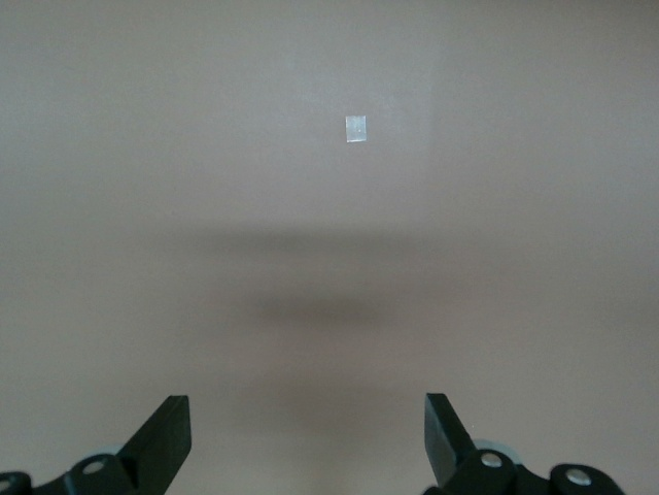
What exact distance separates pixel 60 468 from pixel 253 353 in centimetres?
34.6

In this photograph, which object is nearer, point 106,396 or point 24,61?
point 24,61

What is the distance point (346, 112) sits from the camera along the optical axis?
1.577ft

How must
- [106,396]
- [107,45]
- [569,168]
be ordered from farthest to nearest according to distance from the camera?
[106,396] > [569,168] > [107,45]

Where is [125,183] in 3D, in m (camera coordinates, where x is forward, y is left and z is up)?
(0.497, 0.260, 0.086)

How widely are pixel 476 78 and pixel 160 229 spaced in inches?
17.02

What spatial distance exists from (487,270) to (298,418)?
334mm

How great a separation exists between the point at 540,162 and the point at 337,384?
1.292ft

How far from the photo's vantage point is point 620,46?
18.34 inches

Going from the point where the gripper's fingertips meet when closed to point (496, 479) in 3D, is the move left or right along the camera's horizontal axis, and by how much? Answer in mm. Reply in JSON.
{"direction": "right", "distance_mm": 50}

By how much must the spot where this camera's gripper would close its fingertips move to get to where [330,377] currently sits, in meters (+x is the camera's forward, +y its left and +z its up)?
(0.391, -0.007, -0.113)

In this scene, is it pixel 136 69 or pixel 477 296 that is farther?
pixel 477 296

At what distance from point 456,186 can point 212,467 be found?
0.528 meters

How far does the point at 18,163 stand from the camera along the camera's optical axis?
0.491 meters

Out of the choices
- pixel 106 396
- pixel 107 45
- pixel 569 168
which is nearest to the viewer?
pixel 107 45

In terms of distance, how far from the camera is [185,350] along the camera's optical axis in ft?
1.790

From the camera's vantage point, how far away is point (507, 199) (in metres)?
0.504

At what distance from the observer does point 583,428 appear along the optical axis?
1.881 feet

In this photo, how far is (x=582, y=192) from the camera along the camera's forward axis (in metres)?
0.502

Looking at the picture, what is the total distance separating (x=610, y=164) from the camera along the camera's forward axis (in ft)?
1.623

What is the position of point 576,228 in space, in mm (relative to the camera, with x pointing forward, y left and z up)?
(512, -315, 30)

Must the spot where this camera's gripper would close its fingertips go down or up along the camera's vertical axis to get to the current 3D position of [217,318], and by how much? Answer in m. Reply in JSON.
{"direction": "down", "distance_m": 0.027}

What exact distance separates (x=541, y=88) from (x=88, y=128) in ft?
1.807

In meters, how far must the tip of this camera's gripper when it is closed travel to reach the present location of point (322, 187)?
0.365

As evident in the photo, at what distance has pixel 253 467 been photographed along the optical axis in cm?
58.6

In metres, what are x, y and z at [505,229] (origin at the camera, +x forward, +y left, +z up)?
(0.512, -0.222, 0.029)

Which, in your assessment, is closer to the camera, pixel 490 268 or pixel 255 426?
pixel 490 268
